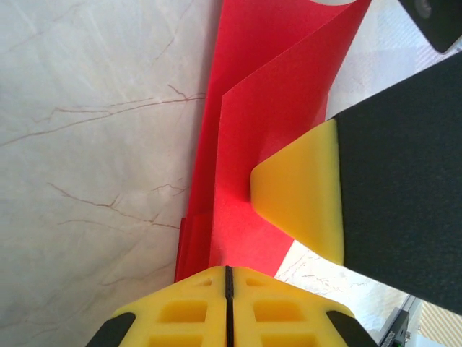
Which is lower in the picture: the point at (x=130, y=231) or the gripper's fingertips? the gripper's fingertips
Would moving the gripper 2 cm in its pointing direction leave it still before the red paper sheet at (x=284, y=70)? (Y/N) Y
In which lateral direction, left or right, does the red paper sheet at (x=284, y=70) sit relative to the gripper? right
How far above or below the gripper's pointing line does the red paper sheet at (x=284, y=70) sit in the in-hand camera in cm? 6.1 up
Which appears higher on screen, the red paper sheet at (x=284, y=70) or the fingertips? the red paper sheet at (x=284, y=70)
